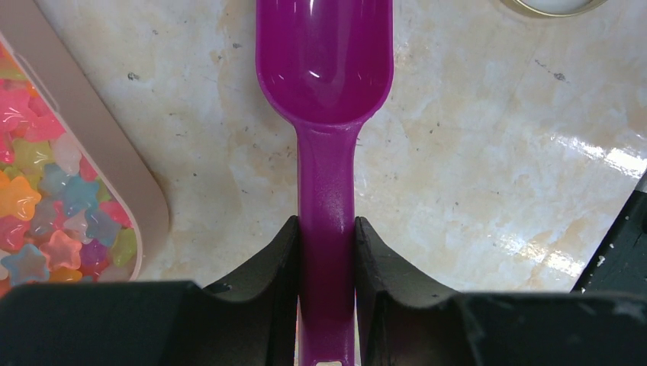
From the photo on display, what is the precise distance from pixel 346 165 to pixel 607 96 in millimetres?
179

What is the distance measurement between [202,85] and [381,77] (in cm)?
9.9

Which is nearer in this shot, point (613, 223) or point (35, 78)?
point (35, 78)

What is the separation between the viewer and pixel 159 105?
0.575 feet

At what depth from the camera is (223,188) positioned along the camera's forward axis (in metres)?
0.189

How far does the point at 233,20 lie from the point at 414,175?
0.428ft

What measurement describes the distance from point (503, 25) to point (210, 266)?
0.714ft

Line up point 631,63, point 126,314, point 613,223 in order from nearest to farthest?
point 126,314 → point 631,63 → point 613,223

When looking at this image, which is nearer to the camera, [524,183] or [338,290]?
[338,290]

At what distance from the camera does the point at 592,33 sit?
0.185 meters

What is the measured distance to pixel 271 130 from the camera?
183mm

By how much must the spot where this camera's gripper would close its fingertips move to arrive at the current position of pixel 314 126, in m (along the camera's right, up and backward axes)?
(-0.005, 0.040, 0.025)

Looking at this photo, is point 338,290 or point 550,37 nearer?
point 338,290

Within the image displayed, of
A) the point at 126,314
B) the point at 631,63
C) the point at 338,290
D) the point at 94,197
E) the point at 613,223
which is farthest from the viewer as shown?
the point at 613,223

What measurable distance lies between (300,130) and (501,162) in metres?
0.137

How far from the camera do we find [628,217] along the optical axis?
0.699 feet

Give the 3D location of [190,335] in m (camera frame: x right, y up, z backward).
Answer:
(-0.015, -0.016, -0.035)

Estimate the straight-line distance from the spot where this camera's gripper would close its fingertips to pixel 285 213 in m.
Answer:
0.053

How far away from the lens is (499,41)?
0.182 meters

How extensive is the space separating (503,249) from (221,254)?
0.586ft

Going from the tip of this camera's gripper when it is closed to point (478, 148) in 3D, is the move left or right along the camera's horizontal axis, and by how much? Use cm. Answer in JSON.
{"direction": "right", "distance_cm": 8.9}

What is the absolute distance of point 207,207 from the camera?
190 millimetres

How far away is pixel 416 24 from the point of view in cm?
17.6

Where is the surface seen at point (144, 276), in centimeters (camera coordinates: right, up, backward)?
(-11.1, -5.6, -19.7)

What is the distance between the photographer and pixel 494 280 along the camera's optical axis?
8.57 inches

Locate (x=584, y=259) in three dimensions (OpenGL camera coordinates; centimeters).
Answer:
(17.2, -5.2, -22.0)

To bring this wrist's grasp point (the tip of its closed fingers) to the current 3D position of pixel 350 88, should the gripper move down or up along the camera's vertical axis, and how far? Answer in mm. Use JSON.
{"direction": "up", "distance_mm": 57}
